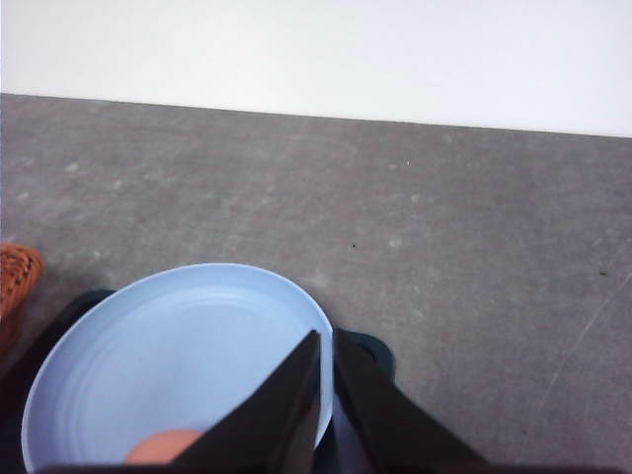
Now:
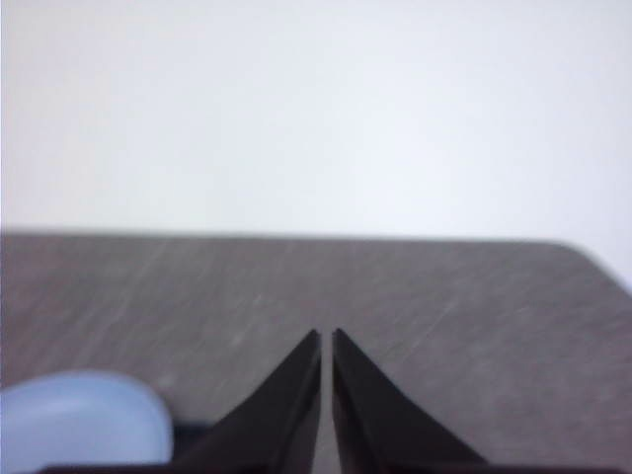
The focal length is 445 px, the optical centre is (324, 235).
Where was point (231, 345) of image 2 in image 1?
[389, 248]
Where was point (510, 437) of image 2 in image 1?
out of view
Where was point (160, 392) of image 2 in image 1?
[313, 293]
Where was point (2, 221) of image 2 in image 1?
[141, 94]
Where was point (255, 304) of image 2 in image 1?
[412, 203]
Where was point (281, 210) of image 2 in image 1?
[442, 91]
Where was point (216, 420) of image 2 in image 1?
[380, 334]
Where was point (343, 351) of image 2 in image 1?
on the gripper
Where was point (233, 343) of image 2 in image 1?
[391, 246]
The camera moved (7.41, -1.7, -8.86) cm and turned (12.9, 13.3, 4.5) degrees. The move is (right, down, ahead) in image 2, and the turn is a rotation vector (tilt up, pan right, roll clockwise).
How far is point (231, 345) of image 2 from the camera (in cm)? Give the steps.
In image 1: (389, 248)
Lens distortion: small
Without the rotation = (389, 248) rotated by (-12.9, -13.3, -4.5) degrees = (290, 349)
Parallax in x = 290 - 231 = 59 px
Pixels from centre = 290 - 324 = -34 px
Depth = (focal length · move right - pixels from centre · move ahead) / parallax = (445 · 7.41 - (-34) · (-8.86)) / 59 = (3297.45 - 301.24) / 59 = 2996.21 / 59 = 50.8 cm
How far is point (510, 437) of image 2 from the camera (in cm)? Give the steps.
In image 1: out of view, so can't triangulate
Estimated depth ≈ 41.9 cm
